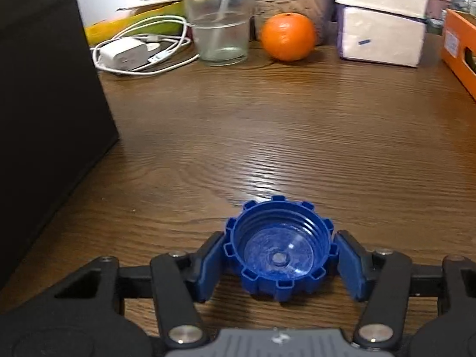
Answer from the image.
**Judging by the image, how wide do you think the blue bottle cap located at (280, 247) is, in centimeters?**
About 5 centimeters across.

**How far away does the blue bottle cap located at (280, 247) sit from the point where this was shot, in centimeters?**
Looks like 15 centimeters.

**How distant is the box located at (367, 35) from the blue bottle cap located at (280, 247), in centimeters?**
It's about 29 centimeters.

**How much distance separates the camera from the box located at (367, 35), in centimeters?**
35 centimeters.

